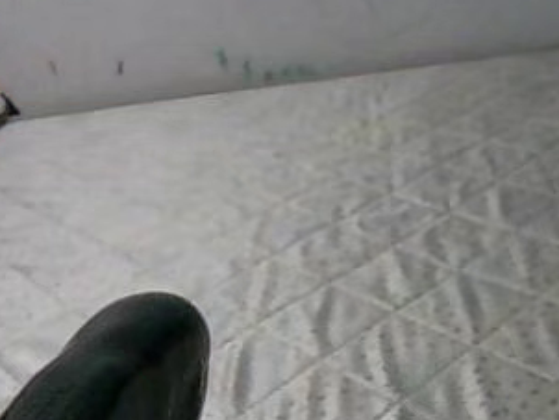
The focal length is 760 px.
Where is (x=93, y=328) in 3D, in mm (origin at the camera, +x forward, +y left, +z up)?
(92, 22, -14)

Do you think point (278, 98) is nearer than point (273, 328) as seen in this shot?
No

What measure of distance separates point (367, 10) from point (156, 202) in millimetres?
548

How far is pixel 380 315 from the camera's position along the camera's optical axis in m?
0.729

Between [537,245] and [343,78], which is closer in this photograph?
[537,245]

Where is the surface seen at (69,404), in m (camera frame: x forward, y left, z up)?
(0.073, 0.020, -0.019)

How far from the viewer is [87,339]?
88mm

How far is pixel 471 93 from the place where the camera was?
3.935ft

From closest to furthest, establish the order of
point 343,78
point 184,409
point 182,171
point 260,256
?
point 184,409 < point 260,256 < point 182,171 < point 343,78

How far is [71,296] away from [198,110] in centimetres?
55.6

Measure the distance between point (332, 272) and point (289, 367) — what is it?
0.511 feet

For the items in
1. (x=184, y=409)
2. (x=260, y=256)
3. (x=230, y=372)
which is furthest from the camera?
(x=260, y=256)

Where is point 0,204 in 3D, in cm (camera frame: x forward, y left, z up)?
(117.3, 40.0, 0.3)

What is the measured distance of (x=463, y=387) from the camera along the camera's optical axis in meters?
0.612

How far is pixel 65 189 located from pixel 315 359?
0.615 metres

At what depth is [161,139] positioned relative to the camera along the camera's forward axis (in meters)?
1.281

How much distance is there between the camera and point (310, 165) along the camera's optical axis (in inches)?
42.22

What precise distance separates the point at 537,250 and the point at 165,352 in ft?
2.422

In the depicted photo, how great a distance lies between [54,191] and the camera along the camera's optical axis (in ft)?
3.849

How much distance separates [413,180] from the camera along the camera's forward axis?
0.969 metres

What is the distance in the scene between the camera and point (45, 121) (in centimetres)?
147.4

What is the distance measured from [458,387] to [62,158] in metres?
0.872

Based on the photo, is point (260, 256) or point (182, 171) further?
point (182, 171)
